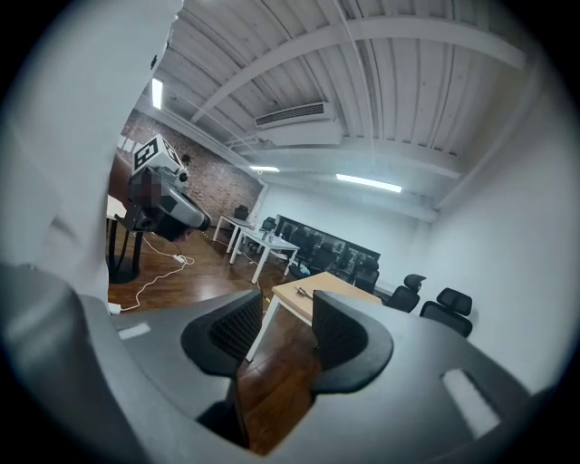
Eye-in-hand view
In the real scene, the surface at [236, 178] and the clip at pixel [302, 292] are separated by 3.96 meters, point to point.
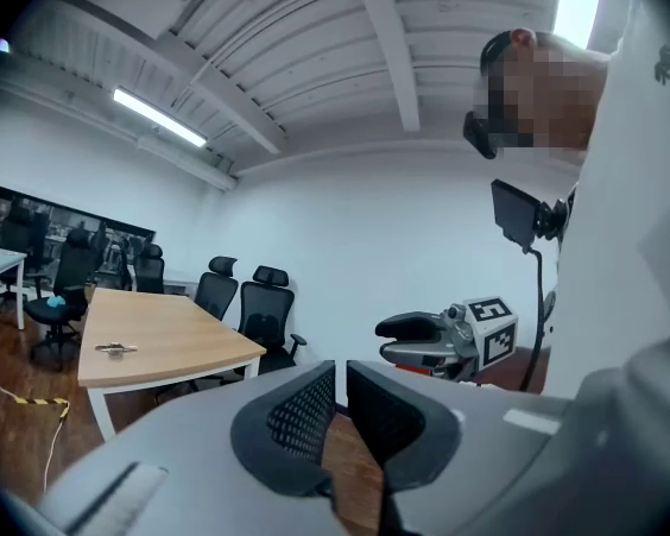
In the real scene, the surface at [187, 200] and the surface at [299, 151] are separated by 2.01 meters, point to point.
